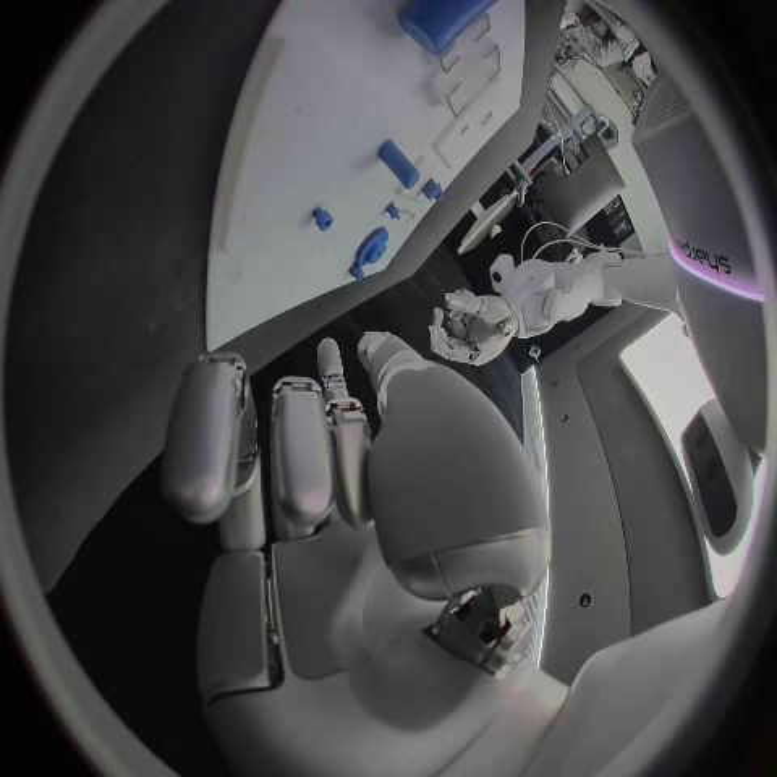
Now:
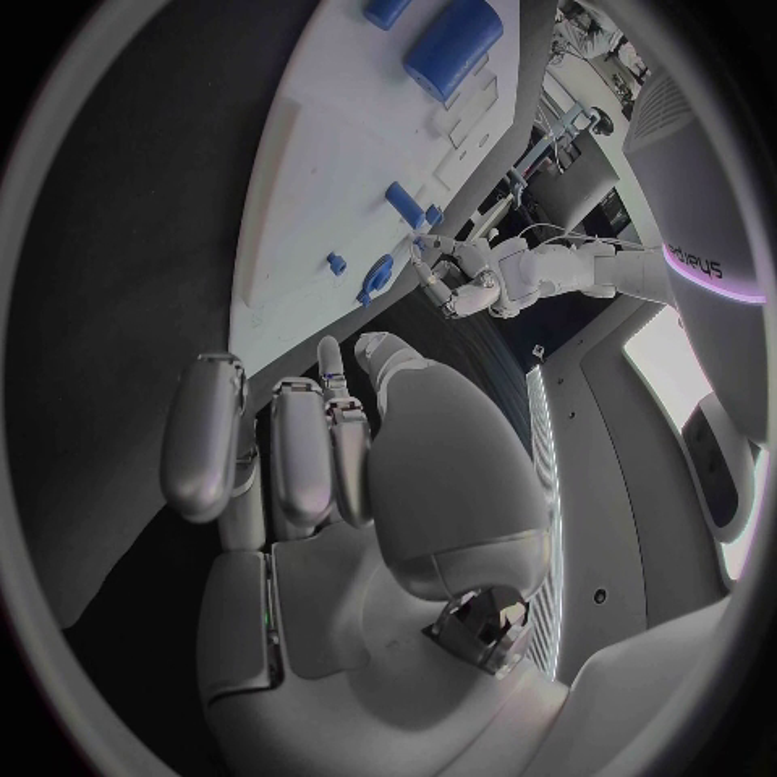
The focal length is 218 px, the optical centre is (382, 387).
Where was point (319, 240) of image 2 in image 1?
[305, 192]
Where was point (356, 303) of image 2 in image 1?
[349, 277]
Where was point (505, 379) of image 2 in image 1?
[501, 378]
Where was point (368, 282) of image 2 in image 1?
[361, 254]
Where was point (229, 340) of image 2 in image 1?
[207, 294]
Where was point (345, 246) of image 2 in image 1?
[333, 204]
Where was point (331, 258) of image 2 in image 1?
[316, 212]
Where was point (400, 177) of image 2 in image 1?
[395, 136]
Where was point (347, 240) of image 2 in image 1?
[336, 197]
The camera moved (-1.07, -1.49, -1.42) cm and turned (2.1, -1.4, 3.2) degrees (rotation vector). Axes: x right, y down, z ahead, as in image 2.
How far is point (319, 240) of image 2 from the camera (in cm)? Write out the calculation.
Match in image 1: (305, 192)
Lens distortion: too large to triangulate
Estimated depth: about 13.9 cm
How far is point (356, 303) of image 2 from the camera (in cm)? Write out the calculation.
Match in image 1: (349, 277)
Lens distortion: too large to triangulate
Estimated depth: about 37.1 cm
